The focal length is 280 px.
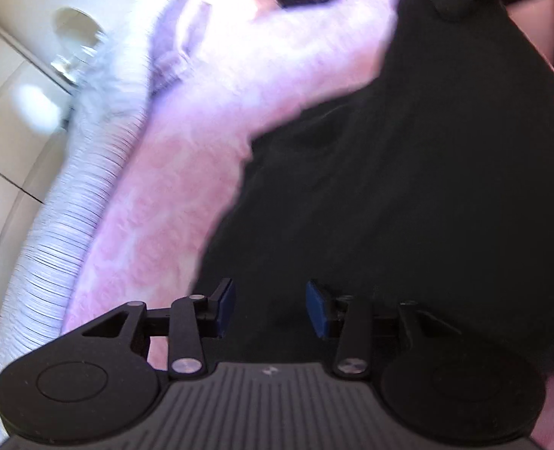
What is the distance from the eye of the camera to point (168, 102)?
2.368 feet

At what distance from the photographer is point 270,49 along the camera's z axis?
1.625 ft

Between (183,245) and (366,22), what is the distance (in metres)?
0.43

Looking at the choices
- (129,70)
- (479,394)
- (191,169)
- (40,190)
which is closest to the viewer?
(479,394)

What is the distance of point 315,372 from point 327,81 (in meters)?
0.35

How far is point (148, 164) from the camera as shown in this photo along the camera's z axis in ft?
1.85

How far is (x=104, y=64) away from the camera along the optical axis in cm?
69.9

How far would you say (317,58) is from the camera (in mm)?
369

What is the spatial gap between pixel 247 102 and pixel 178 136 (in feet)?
0.62

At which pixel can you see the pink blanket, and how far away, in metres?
(169, 202), 0.421 metres

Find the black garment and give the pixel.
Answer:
[408, 187]

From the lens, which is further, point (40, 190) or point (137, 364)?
point (40, 190)

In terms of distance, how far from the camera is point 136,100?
658 millimetres

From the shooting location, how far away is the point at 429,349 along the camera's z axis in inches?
2.41

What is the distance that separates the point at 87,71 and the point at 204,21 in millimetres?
526

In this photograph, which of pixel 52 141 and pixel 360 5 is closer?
pixel 360 5

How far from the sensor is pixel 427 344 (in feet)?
0.21

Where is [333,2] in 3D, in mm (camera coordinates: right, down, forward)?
(123, -479, 458)

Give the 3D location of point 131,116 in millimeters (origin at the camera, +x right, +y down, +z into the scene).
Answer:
(-392, -293, 646)
